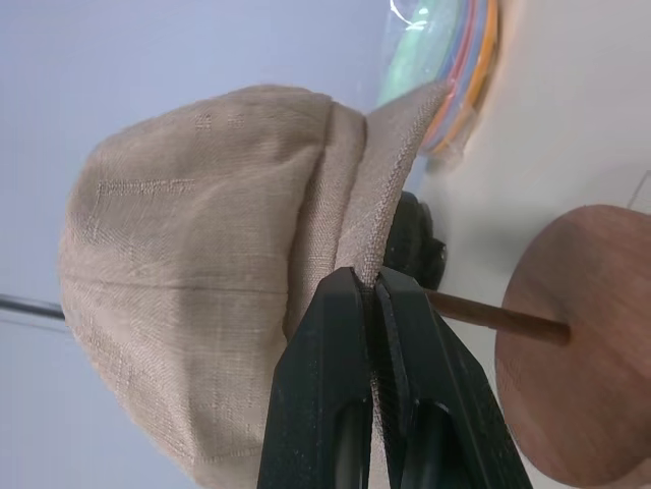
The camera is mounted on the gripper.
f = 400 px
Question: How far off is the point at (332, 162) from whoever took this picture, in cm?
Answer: 13.7 cm

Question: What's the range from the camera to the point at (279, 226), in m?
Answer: 0.125 m

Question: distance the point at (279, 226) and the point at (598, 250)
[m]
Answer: 0.184 m

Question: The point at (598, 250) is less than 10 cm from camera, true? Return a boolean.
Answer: False

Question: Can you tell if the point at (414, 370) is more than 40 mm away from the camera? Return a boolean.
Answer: True

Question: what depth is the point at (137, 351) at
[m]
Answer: 0.126 m

